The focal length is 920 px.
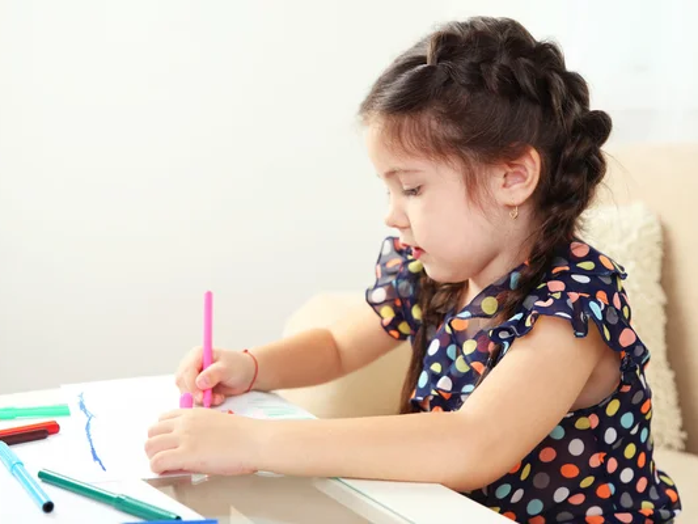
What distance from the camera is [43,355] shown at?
1.76 metres

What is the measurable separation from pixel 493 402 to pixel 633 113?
1085 millimetres

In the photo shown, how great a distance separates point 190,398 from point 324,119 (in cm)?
130

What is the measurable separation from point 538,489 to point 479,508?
259mm

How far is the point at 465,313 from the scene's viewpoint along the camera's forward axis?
2.91 ft

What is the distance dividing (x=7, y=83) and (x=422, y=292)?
0.98m

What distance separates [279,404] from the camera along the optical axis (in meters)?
0.85

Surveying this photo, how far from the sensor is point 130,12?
5.73 feet

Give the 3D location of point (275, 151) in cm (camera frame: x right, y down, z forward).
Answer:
(-16, -24, 198)

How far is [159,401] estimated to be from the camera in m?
0.84

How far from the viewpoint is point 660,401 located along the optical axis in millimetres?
1215

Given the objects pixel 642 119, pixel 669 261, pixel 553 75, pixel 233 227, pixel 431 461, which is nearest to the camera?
pixel 431 461

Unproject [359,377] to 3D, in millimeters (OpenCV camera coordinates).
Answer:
(14, 158, 1256)

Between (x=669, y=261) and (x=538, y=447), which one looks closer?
(x=538, y=447)

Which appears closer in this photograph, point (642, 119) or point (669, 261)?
point (669, 261)

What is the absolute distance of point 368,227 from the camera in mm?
2159

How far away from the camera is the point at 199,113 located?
1.87 metres

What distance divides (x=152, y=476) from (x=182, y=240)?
4.13 feet

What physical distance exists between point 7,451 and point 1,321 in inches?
43.1

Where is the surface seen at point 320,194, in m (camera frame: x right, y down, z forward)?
(-0.06, -0.15, 2.05)

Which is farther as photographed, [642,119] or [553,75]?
[642,119]

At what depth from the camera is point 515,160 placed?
847mm

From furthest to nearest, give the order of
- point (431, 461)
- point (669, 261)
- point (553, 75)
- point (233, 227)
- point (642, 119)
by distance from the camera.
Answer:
1. point (233, 227)
2. point (642, 119)
3. point (669, 261)
4. point (553, 75)
5. point (431, 461)
